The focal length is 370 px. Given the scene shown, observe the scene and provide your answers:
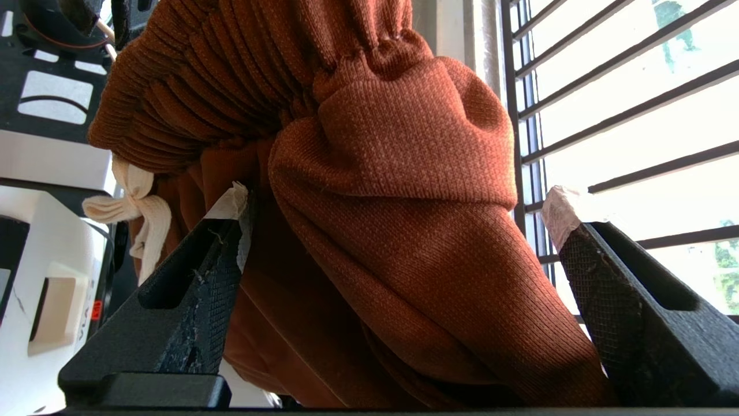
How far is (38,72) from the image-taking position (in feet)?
1.984

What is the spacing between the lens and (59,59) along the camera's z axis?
0.619 metres

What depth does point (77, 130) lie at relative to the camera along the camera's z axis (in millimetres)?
605

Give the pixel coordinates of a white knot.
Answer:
(136,208)

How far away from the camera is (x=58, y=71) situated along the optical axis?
24.15 inches
